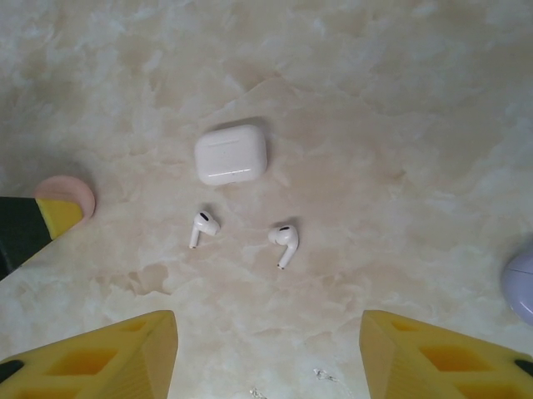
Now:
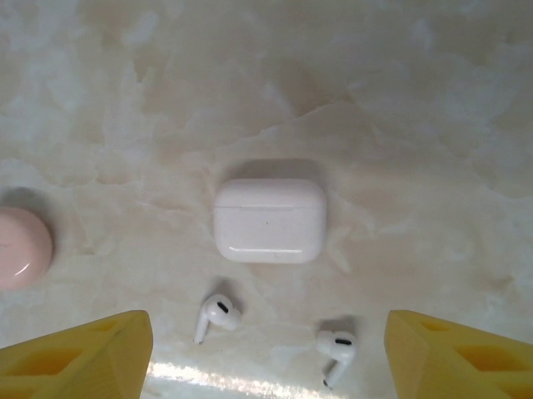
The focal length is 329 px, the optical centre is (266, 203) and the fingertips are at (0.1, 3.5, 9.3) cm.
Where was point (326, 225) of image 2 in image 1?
[266, 152]
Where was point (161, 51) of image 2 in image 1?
[164, 71]
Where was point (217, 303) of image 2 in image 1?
[200, 214]
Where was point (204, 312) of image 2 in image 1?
[195, 225]
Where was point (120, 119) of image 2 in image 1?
[142, 115]
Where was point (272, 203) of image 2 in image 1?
[227, 139]
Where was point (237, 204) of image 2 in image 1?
[206, 144]
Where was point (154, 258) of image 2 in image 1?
[164, 198]
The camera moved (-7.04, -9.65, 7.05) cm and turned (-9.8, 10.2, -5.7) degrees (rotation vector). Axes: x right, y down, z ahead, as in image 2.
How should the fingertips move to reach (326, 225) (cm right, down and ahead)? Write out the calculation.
In image 1: (266, 152)
Lens distortion: small
Corrected for the turn = (266, 152) rotated by (9.8, -10.2, 5.7) degrees = (214, 88)
Shift in y = 88 - 225 = -137 px
Pixels from centre = 88 - 203 = -115 px
Depth = (focal length * move down - pixels from centre * move ahead) / shift = (329 * (-9.65) - (-115) * 7.05) / (-137) = (-3174.85 - (-810.75)) / (-137) = -2364.1 / (-137) = 17.3 cm
Right of the camera = (x - centre x) * depth / focal length = (326 - 266) * 17.3 / 329 = 3.2 cm
Down from the camera = (y - centre y) * depth / focal length = (225 - 203) * 17.3 / 329 = 1.2 cm
Offset = (right, down, depth) - fingertips = (3.2, 1.2, 17.3) - (0.1, 3.5, 9.3) = (3.1, -2.3, 8.0) cm
Between the fingers? no
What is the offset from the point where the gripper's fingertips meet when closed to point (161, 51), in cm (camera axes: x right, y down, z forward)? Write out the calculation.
In image 1: (164, 71)
Lens distortion: small
Corrected for the turn = (164, 71) rotated by (9.8, -10.2, 5.7) degrees = (101, -29)
Shift in y = -29 - 51 = -80 px
Pixels from centre = -29 - 203 = -232 px
Depth = (focal length * move down - pixels from centre * move ahead) / shift = (329 * (-9.65) - (-232) * 7.05) / (-80) = (-3174.85 - (-1635.6)) / (-80) = -1539.25 / (-80) = 19.2 cm
Right of the camera = (x - centre x) * depth / focal length = (161 - 266) * 19.2 / 329 = -6.1 cm
Down from the camera = (y - centre y) * depth / focal length = (51 - 203) * 19.2 / 329 = -8.9 cm
Offset = (right, down, depth) - fingertips = (-6.1, -8.9, 19.2) - (0.1, 3.5, 9.3) = (-6.2, -12.4, 9.9) cm
Between the fingers? no
